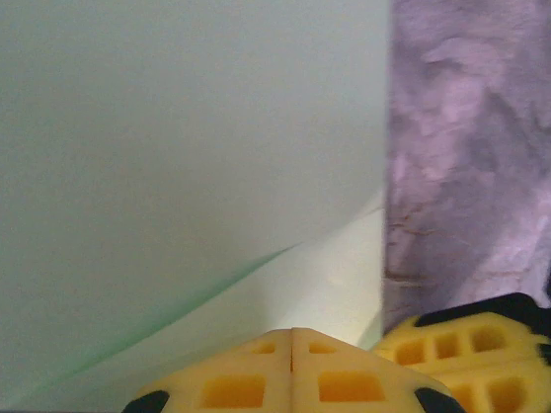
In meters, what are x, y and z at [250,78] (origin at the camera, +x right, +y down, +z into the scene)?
(-0.005, -0.027, 0.081)

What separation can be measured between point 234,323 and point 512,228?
0.152 m

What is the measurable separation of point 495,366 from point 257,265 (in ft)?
0.240

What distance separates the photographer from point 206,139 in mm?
80

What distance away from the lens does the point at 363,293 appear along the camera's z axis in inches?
4.96

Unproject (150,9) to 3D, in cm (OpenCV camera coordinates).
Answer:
(-2.2, -3.4, 6.7)

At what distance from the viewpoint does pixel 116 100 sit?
6.8cm

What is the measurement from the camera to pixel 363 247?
0.392 ft

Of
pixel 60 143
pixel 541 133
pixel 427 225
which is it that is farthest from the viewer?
pixel 541 133

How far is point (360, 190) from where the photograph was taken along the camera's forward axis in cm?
11.1

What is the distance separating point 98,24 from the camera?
2.48 inches

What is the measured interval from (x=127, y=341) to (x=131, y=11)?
0.064 m

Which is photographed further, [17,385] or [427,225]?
[427,225]

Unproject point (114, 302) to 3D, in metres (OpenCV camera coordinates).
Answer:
(-0.032, 0.019, 0.078)

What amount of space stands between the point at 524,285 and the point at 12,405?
237mm

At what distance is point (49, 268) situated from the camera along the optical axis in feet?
0.226

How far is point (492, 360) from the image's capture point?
0.356 feet

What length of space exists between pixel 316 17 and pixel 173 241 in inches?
2.31

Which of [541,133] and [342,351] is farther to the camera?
[541,133]

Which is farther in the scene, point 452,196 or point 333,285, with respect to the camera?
point 452,196

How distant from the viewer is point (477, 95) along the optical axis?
13.3 cm

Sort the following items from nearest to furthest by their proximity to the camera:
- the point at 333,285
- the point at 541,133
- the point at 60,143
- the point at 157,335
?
the point at 60,143 → the point at 157,335 → the point at 333,285 → the point at 541,133

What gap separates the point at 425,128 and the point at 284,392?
9.2 cm
